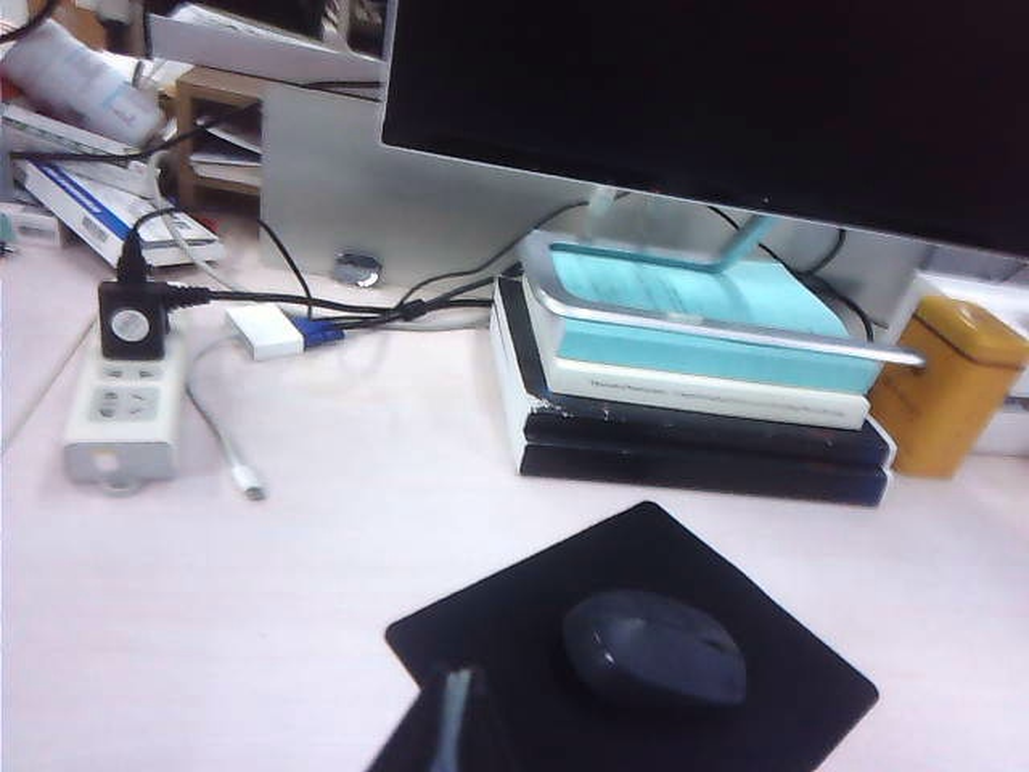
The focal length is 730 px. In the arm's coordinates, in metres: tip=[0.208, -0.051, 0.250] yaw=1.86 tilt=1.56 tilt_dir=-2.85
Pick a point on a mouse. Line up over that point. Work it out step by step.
Mouse: at (653, 647)
Going straight down, the gripper lands: below the image
Gap right in the image: about 0.103 m
Gap up in the image: about 0.188 m
Image right, in the arm's axes = (cos(yaw), sin(yaw)) = (cos(1.86), sin(1.86)) = (-0.285, 0.958)
Image up, in the arm's axes = (-sin(yaw), cos(yaw)) = (-0.958, -0.285)
Move = gap right * image right + gap up * image up = 0.103 * (-0.285, 0.958) + 0.188 * (-0.958, -0.285) = (-0.209, 0.045) m
New position = tip + move = (0.208, -0.051) + (-0.209, 0.045) = (-0.001, -0.006) m
Length of the move = sqrt((-0.209)^2 + 0.045^2) = 0.214 m
Lined up already (within 0.02 m)? 0.214 >= 0.02, so no
